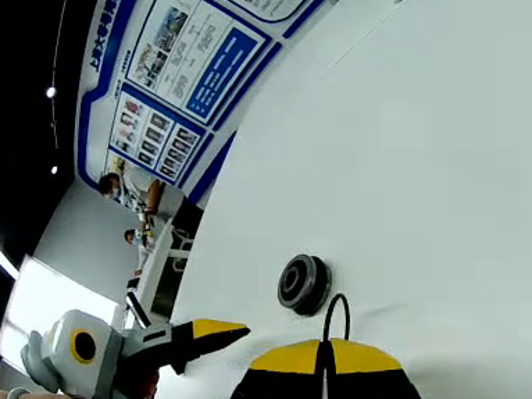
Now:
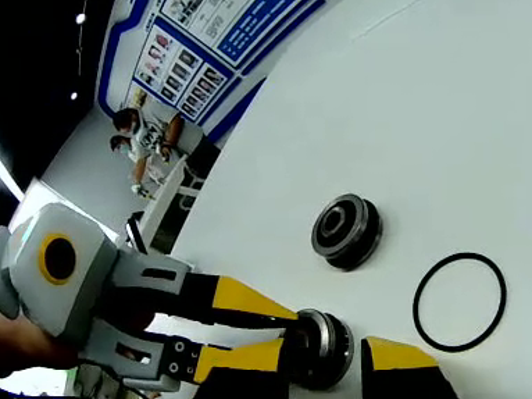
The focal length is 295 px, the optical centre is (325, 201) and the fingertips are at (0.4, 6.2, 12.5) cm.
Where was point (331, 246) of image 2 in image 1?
[291, 299]
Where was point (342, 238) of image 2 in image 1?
[298, 291]
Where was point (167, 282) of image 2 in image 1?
[161, 338]
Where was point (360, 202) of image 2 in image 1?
[309, 259]
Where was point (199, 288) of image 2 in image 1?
[182, 333]
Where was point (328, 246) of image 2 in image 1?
[289, 300]
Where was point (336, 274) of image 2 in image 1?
[301, 319]
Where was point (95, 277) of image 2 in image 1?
[111, 355]
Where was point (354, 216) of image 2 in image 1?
[305, 272]
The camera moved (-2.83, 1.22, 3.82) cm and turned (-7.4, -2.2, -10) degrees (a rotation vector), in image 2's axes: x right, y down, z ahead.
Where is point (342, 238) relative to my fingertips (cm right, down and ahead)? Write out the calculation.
In image 1: (298, 291)
Lens distortion: small
With the camera's turn undone = (298, 291) rotated by (7.4, 2.2, 10) degrees = (299, 246)
Parallax in x = 299 - 342 = -43 px
Pixels from centre = 299 - 325 = -26 px
Depth = (focal length * move right - pixels from centre * move ahead) / parallax = (295 * (-2.83) - (-26) * 3.82) / (-43) = (-834.85 - (-99.32)) / (-43) = -735.53 / (-43) = 17.1 cm
Right of the camera = (x - centre x) * depth / focal length = (342 - 325) * 17.1 / 295 = 1.0 cm
Down from the camera = (y - centre y) * depth / focal length = (238 - 201) * 17.1 / 295 = 2.1 cm
From the fingertips = (right, down, depth) - fingertips = (1.0, 2.1, 17.1) - (0.4, 6.2, 12.5) = (0.6, -4.1, 4.6) cm
Between the fingers? no
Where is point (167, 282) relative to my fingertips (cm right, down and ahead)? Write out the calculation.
In image 1: (161, 338)
Lens distortion: too large to triangulate
Depth: about 15.1 cm
Right of the camera: about -9.3 cm
Down from the camera: about 4.8 cm
From the fingertips = (right, down, depth) - fingertips = (-9.3, 4.8, 15.1) - (0.4, 6.2, 12.5) = (-9.7, -1.4, 2.6) cm
Between the fingers? no
